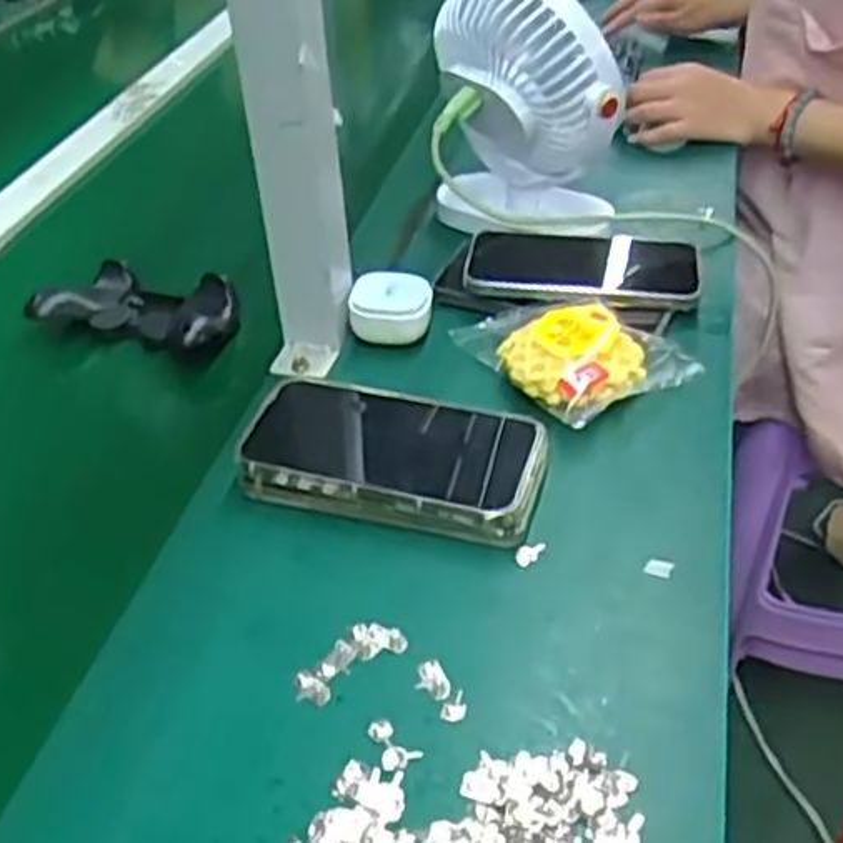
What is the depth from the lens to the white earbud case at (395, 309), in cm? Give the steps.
Edge pixels: (347, 307), (432, 307)
True span across the view ≈ 5.7 cm
Apparent span = 432 − 347 = 85 px
Focal length ≈ 1000 px
Depth = focal length × true span / apparent span = 1000 × 5.7 / 85 = 67.1 cm
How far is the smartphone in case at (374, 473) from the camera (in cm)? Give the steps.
Edge pixels: (247, 431), (542, 487)
True span across the view ≈ 16.7 cm
Apparent span = √((542 − 247)² + (487 − 431)²) = 300 px
Depth = focal length × true span / apparent span = 1000 × 16.7 / 300 = 55.7 cm
